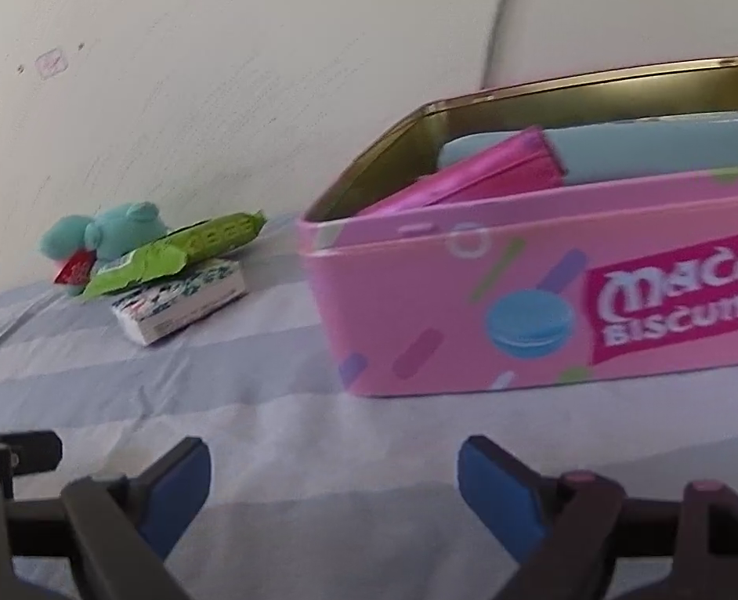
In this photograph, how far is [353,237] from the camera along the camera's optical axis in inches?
7.60

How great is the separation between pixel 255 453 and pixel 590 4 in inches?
17.59

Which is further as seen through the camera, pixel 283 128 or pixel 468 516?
pixel 283 128

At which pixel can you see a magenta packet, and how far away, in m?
[485,180], 0.206 m

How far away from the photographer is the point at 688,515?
76mm

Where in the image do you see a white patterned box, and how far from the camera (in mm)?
(183, 298), 327 mm

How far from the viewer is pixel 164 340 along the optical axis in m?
0.329

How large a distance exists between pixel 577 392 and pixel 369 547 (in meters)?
0.089

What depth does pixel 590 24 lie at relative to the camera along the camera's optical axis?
17.22 inches

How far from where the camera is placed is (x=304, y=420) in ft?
0.729

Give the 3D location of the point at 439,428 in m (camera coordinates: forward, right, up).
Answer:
(0.197, 0.024, -0.044)

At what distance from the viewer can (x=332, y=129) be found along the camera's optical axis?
1.632 ft

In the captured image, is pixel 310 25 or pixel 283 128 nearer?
pixel 310 25

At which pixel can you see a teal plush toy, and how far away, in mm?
[100,240], 436 mm

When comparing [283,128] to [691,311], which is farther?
[283,128]

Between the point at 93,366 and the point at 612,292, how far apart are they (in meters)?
0.289

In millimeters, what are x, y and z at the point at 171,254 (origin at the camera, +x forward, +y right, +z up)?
(345, -121, 28)

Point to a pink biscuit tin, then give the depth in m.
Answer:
(642, 283), 0.171 m

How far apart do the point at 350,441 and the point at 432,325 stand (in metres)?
0.050

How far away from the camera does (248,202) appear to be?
53.3 cm

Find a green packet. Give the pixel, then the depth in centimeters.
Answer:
[171, 247], 34.8 centimeters

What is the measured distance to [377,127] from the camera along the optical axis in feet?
1.619
